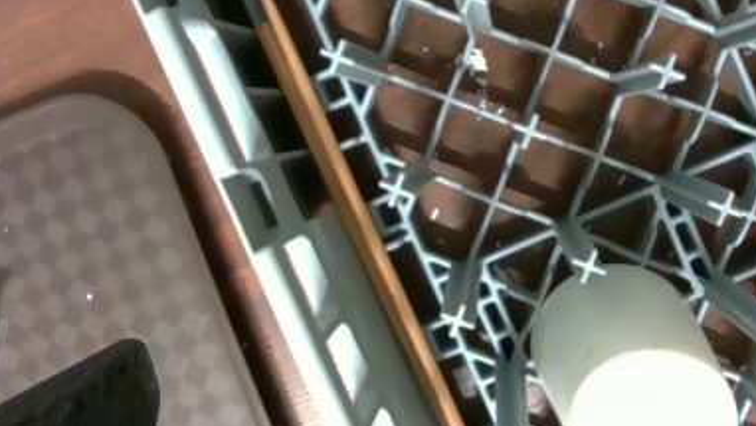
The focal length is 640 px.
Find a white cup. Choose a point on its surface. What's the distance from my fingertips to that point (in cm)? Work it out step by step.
Where the fingertips would meet: pixel (459, 393), depth: about 9.5 cm
White cup: pixel (626, 379), depth: about 22.0 cm
Forward = object depth - fingertip depth = 22.0 - 9.5 = 12.5 cm
Right of the fingertips: about 5.7 cm
Down from the fingertips: about 4.1 cm
Distance = sqrt(forward^2 + right^2 + down^2) = sqrt(12.5^2 + 5.7^2 + 4.1^2) = 14.3 cm
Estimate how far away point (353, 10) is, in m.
0.324
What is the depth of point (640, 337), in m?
0.227
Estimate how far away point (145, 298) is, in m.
0.340
